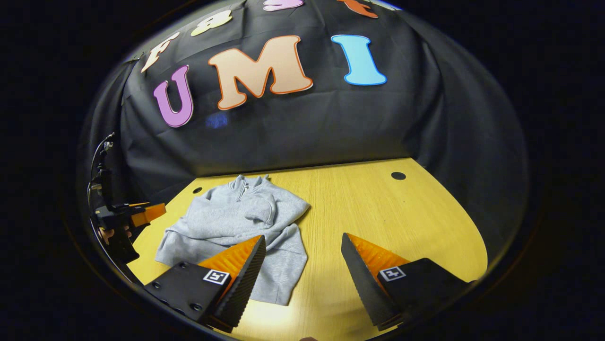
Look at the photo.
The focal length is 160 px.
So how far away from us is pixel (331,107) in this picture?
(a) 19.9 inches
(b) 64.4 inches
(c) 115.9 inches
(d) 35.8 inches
(a) 19.9 inches
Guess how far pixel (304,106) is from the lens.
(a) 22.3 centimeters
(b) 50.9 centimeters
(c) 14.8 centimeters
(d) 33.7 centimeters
(b) 50.9 centimeters
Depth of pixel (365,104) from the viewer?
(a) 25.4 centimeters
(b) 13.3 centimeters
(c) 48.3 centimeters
(c) 48.3 centimeters
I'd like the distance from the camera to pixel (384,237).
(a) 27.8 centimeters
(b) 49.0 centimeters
(a) 27.8 centimeters
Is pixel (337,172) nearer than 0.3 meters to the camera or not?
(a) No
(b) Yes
(a) No
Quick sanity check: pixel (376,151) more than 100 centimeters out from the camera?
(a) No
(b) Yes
(a) No
